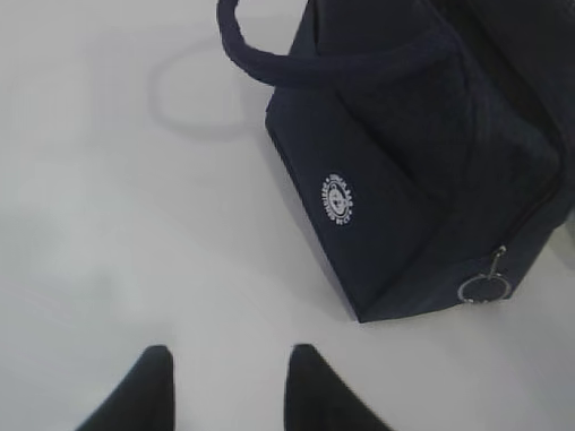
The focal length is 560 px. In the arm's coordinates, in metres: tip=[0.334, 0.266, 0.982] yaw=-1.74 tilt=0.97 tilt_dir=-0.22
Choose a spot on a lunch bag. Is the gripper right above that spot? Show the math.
Lunch bag: pixel (412, 178)
Going straight down, the gripper lands: below the image
Offset right in the image ≈ 0.116 m
Offset up in the image ≈ 0.170 m
Image right, in the arm's axes = (cos(yaw), sin(yaw)) = (cos(-1.74), sin(-1.74)) = (-0.168, -0.986)
Image up, in the arm's axes = (-sin(yaw), cos(yaw)) = (0.986, -0.168)
Move = offset right · image right + offset up · image up = 0.116 · (-0.168, -0.986) + 0.170 · (0.986, -0.168) = (0.148, -0.143) m
New position = tip + move = (0.334, 0.266) + (0.148, -0.143) = (0.482, 0.123) m
Distance to move = √(0.148² + (-0.143)²) = 0.206 m
Lined up (within 0.02 m)? 0.206 ≥ 0.02, so no
